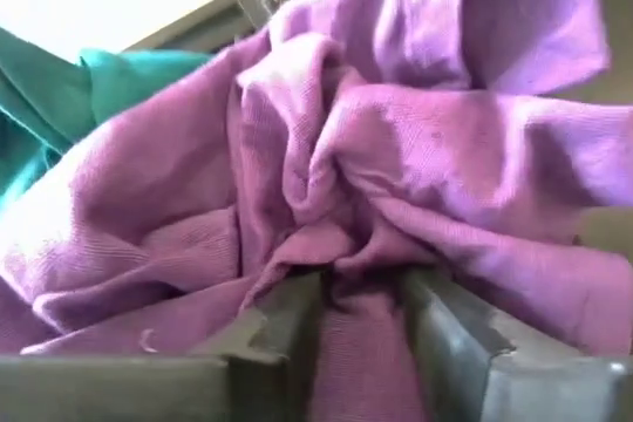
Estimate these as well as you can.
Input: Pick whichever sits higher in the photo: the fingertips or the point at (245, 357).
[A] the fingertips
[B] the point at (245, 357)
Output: A
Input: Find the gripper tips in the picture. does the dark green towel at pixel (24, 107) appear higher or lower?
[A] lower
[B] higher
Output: B
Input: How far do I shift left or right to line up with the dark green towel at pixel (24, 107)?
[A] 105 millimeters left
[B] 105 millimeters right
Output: A
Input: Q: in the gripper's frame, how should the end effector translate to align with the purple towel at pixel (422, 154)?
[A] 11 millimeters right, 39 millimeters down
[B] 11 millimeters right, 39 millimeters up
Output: B
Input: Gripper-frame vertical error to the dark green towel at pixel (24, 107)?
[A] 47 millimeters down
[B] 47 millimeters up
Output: B
